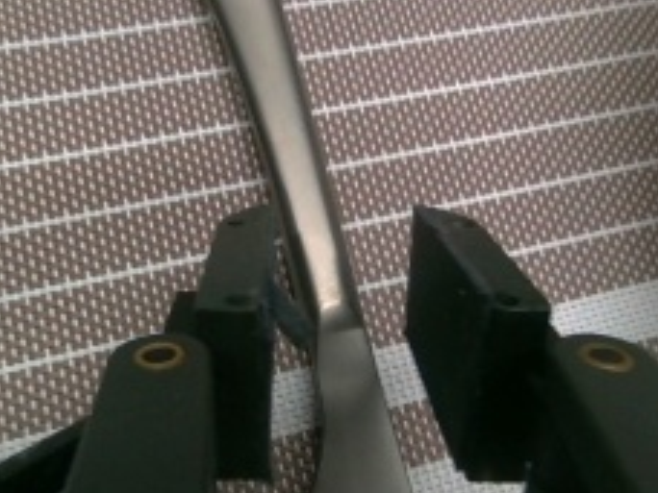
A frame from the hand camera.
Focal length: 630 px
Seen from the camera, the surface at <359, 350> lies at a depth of 118 millimeters.
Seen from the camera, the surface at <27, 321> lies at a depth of 111 millimeters.
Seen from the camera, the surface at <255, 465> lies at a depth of 78 millimeters.
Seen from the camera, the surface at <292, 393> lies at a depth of 117 millimeters.
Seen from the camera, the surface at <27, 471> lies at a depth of 63 millimeters.
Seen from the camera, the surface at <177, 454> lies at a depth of 55 millimeters.
